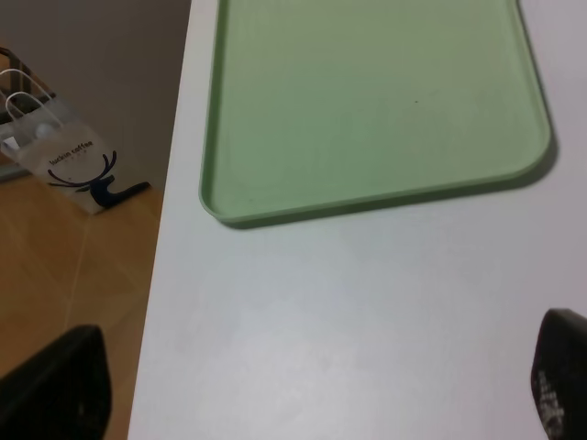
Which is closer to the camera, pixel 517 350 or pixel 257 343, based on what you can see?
pixel 517 350

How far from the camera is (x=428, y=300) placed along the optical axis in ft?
1.133

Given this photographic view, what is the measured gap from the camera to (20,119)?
49.81 inches

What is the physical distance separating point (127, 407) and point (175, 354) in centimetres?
94.4

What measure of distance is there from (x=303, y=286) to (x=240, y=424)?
95 mm

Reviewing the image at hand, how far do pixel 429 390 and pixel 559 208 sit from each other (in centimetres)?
13.8

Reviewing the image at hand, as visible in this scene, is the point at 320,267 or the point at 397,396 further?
the point at 320,267

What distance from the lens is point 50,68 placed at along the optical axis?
3.100ft

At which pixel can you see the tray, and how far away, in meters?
(367, 92), 0.434 meters

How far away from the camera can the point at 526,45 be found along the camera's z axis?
0.403 metres

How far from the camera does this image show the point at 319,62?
46.4 cm

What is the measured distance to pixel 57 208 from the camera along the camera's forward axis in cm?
158.4

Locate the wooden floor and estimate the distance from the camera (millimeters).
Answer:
(64,293), 1429 millimeters

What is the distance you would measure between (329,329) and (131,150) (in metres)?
0.913

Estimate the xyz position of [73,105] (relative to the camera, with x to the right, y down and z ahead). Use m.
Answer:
(-0.402, -0.205, 1.031)

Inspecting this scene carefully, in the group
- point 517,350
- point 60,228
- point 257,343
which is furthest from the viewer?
point 60,228

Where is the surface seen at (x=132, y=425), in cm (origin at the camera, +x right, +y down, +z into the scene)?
(-10.5, 13.6, 36.7)

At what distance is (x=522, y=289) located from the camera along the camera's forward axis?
1.089ft

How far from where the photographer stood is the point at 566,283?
32.6 centimetres
